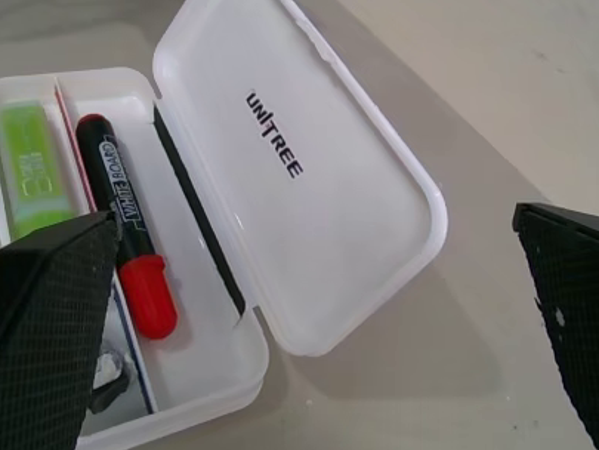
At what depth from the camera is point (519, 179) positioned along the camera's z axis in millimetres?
363

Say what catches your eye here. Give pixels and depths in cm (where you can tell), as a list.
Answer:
- green marker (30, 166): 26.6 cm
- red marker (126, 230)

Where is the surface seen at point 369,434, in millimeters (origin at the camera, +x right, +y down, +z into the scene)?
(27, 82, 238)

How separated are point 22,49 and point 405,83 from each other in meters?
0.253

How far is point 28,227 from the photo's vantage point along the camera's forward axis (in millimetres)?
247

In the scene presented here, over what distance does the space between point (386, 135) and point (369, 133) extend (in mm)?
12

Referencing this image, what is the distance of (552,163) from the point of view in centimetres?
38.2

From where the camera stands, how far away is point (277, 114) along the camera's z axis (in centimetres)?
25.8

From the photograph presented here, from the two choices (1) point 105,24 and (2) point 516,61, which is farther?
(2) point 516,61

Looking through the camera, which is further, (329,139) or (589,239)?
(329,139)

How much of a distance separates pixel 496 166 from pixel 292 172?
17.3cm

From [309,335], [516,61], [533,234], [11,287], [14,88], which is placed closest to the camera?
[11,287]

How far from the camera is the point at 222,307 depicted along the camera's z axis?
26.1 centimetres

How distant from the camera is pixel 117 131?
0.313 metres

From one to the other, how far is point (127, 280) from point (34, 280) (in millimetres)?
180

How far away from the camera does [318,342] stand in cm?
23.0

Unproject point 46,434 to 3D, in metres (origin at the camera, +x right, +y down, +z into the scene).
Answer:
(-0.030, 0.025, 0.070)

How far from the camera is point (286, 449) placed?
22.6cm
